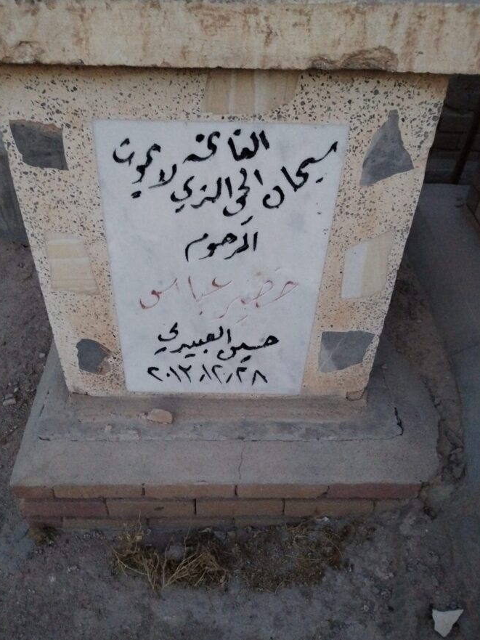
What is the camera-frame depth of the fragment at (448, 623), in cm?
138.9
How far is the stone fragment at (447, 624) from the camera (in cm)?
138.9
